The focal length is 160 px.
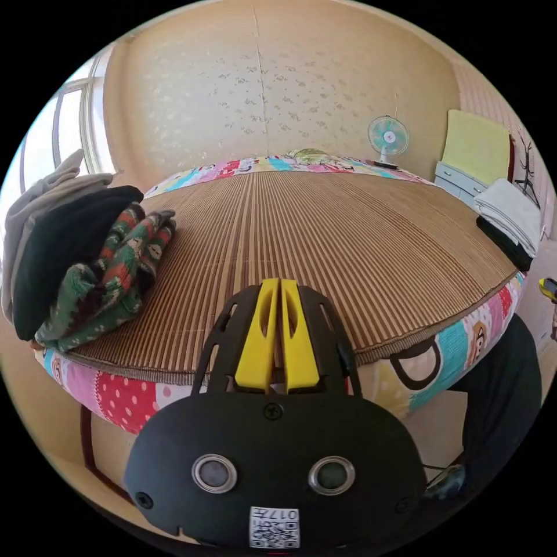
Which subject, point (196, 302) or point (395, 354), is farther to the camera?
point (196, 302)

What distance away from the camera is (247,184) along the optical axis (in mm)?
670

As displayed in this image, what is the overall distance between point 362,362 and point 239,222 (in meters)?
0.39

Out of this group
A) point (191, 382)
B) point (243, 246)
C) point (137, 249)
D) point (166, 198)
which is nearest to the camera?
point (191, 382)

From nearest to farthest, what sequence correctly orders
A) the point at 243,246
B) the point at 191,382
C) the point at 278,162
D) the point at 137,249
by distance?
the point at 191,382, the point at 137,249, the point at 243,246, the point at 278,162

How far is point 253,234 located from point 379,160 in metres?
2.26

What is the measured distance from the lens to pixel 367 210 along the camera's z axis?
440 mm

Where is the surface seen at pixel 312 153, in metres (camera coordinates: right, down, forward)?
(0.290, -1.250, 1.265)

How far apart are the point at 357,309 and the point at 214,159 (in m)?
2.08

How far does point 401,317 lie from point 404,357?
0.193 feet

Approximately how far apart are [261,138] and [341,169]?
3.444 feet

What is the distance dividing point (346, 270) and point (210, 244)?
0.28 metres

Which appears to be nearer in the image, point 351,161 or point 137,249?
point 137,249

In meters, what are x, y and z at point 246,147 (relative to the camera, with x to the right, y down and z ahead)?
(-0.391, -1.494, 1.399)

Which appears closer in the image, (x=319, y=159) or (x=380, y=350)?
(x=380, y=350)

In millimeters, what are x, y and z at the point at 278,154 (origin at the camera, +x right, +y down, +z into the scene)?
(-41, -1436, 1492)

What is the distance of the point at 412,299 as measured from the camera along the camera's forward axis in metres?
0.21

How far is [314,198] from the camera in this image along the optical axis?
0.51 metres

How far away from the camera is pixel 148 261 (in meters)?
0.25

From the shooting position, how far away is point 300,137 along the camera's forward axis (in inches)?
53.51

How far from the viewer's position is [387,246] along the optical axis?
308 mm

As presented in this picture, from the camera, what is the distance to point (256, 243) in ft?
1.07

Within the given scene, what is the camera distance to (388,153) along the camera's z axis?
1.20m
